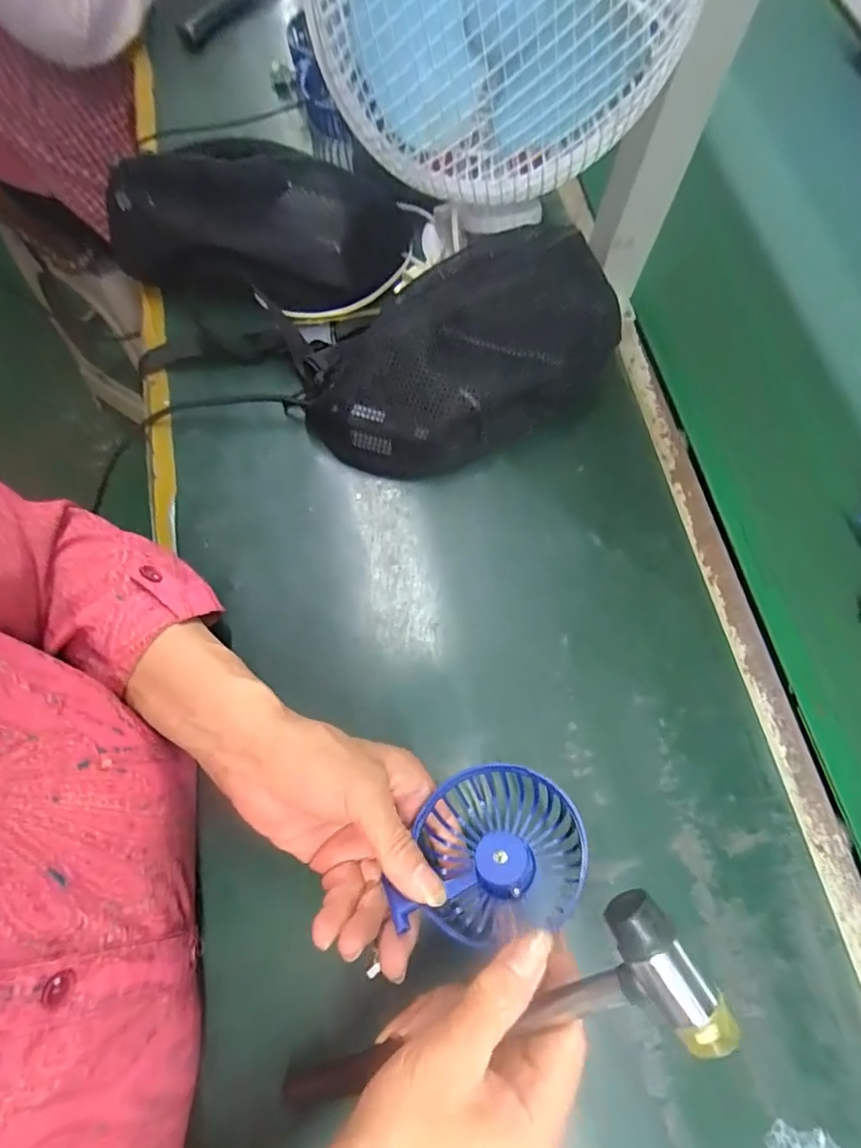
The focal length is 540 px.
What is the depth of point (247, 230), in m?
0.43
